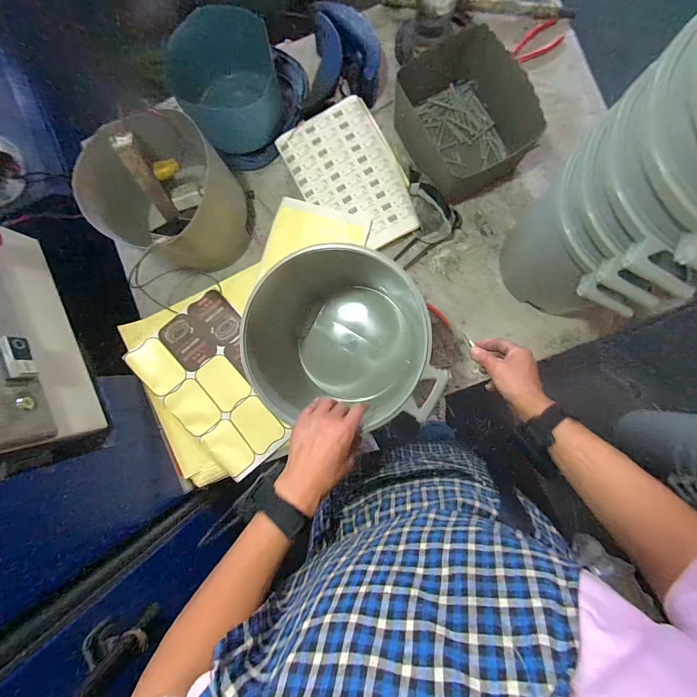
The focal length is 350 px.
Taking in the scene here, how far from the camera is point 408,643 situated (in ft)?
0.689

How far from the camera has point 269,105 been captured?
691 millimetres

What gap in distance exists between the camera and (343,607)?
0.801 feet

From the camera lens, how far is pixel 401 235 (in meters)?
0.678

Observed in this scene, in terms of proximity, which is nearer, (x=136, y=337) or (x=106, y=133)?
(x=106, y=133)

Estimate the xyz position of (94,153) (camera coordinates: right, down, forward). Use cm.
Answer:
(-41.2, -31.7, 56.7)

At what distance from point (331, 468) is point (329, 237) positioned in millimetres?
470

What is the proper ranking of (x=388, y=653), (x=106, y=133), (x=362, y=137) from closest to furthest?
(x=388, y=653) < (x=106, y=133) < (x=362, y=137)

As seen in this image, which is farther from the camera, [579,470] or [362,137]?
[362,137]

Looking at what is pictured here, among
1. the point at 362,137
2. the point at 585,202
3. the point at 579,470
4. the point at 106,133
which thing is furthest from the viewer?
the point at 362,137

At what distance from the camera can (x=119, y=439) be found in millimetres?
589

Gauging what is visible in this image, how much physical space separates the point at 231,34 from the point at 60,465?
76.4 centimetres

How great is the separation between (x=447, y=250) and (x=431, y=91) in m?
0.325

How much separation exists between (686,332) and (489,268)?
2.920ft

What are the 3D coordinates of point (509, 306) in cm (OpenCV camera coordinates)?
(31.7, -8.3, 68.8)

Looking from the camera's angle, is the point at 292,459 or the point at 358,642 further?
the point at 292,459

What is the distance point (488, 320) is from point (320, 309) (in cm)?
33.2

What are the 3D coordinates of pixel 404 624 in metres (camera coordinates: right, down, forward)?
(0.035, 0.175, 0.221)

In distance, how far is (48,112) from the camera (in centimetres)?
87.5

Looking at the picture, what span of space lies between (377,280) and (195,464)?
508 millimetres

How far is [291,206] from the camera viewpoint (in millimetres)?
684

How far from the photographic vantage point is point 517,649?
19.0cm

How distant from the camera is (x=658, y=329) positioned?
1179mm
